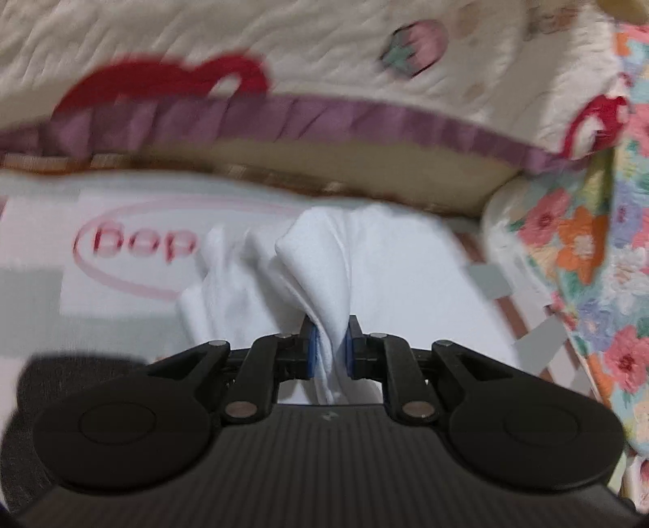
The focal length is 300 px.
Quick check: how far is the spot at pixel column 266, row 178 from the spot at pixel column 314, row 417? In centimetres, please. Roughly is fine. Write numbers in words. twenty-eight centimetres
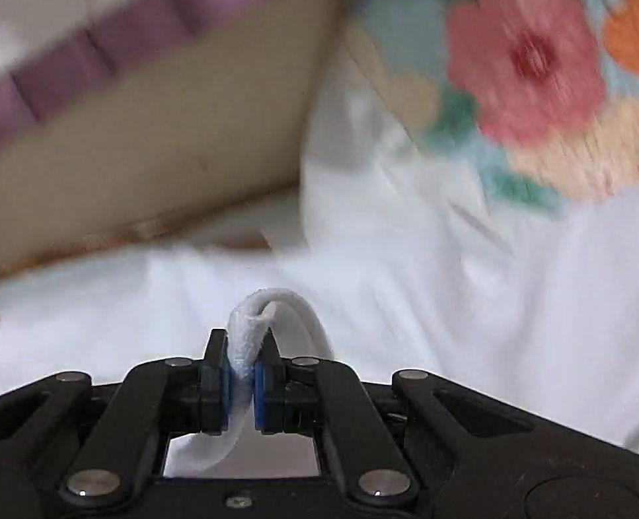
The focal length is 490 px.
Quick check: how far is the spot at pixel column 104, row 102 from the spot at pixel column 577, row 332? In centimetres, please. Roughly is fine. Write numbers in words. thirty-three centimetres
